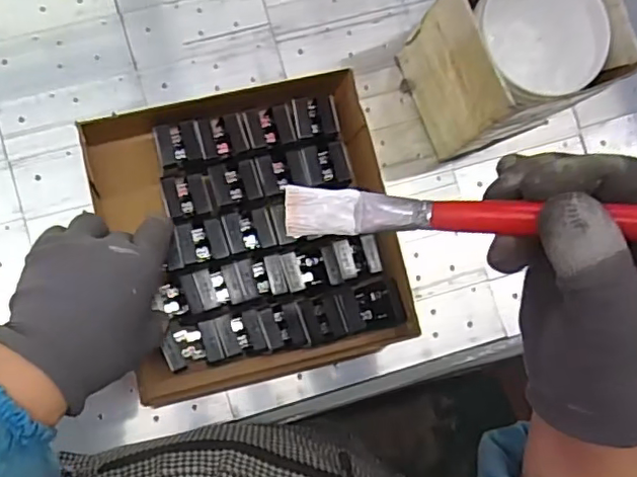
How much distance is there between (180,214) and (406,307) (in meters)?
0.186

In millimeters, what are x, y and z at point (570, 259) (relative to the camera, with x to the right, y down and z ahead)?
(94, 10, 243)

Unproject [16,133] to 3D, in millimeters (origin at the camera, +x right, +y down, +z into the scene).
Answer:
(-247, -87, 453)

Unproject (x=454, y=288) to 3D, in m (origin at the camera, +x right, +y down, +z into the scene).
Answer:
(0.109, 0.044, 0.508)

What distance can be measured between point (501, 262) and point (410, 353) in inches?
9.36

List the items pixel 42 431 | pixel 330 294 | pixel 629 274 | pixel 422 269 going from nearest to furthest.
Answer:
pixel 629 274 < pixel 42 431 < pixel 330 294 < pixel 422 269

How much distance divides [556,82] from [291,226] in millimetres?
320

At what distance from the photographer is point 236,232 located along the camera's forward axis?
44.1cm

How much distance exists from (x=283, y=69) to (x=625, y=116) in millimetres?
309

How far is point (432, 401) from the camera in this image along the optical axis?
4.263ft

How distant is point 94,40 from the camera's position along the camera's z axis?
485 mm

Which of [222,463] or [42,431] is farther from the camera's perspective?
[222,463]

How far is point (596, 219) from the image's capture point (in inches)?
9.40

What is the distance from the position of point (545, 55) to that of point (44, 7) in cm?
40.7

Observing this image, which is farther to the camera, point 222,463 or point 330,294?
point 330,294

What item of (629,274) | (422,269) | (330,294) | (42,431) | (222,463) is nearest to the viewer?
(629,274)

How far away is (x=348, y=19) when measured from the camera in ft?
1.779

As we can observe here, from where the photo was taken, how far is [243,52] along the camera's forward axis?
1.688 ft

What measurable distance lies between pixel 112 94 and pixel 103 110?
0.016 m

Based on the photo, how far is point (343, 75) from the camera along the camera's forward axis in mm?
485

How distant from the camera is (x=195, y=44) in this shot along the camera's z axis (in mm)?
506

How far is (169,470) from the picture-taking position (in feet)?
1.119

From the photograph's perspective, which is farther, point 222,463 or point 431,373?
point 431,373
